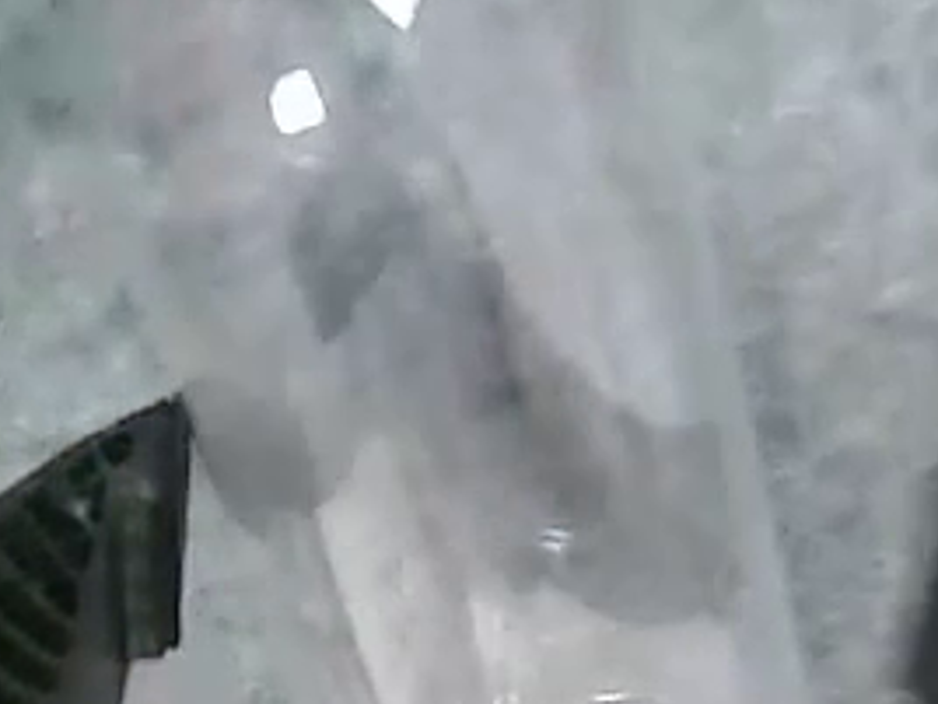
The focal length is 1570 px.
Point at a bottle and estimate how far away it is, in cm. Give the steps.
Position in the image: (425, 278)
Endpoints: (176, 373), (710, 262)
Size in the image = sqrt((710 - 176)^2 + (373 - 262)^2) = 545 px
True size ≈ 4.9 cm
Distance from the camera = focal length * true size / size in the image = 1570 * 4.9 / 545 = 14.1 cm
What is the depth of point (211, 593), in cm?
14.2
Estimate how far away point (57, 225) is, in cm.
14.0
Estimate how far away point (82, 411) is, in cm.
14.6
